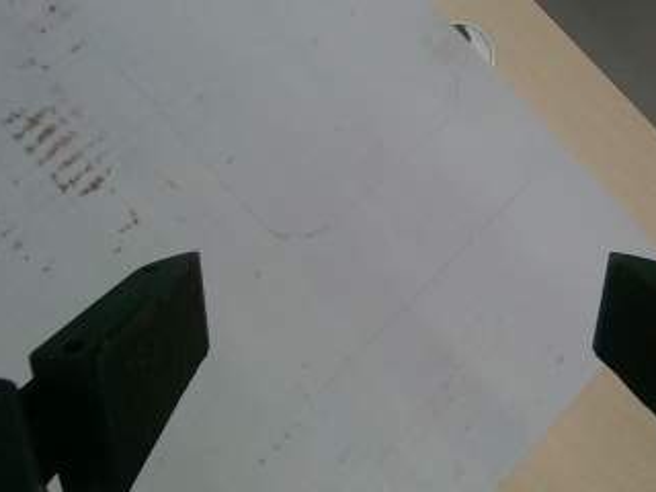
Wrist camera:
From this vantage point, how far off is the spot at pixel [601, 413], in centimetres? 28.7 cm
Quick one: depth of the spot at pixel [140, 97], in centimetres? 29.8 cm
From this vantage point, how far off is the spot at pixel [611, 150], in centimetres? 33.3 cm
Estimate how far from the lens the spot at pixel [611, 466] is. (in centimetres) 28.2 cm
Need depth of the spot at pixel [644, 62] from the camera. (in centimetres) 112.6 cm
